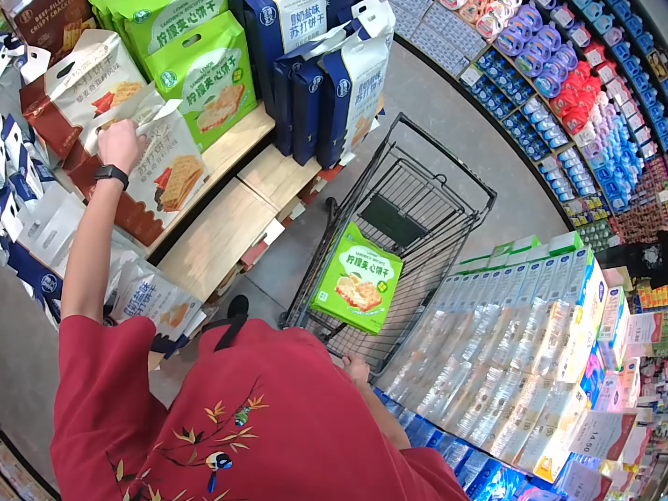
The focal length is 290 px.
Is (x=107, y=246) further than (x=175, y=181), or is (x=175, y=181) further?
(x=175, y=181)

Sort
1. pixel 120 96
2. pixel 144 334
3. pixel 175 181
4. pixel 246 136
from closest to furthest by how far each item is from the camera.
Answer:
pixel 144 334 < pixel 120 96 < pixel 175 181 < pixel 246 136

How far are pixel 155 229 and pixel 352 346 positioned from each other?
2.973ft

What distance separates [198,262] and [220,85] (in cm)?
54.0

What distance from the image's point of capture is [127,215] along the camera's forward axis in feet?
1.797

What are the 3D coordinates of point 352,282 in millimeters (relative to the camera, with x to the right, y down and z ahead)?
(69, 117, 1065)

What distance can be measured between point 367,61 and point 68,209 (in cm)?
83.3

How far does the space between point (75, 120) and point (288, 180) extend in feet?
2.326

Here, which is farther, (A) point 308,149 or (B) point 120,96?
(A) point 308,149

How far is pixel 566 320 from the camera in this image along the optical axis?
0.726m

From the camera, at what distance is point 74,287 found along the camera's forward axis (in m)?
0.263

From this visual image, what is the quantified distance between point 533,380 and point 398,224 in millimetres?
808

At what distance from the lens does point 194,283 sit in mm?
815

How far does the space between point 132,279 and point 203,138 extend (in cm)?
45.1

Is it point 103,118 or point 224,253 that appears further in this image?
point 224,253

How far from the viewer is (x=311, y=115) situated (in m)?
0.786

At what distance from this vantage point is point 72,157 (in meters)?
0.397

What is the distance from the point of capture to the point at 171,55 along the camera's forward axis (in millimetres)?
485

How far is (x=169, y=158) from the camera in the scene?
0.583 meters

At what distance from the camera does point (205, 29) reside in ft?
1.672

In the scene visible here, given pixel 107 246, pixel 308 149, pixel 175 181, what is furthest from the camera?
pixel 308 149

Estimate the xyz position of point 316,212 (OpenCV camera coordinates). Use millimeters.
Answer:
(-108, -234, 1770)

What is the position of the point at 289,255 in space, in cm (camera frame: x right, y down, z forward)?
(-26.4, 3.2, 171.7)
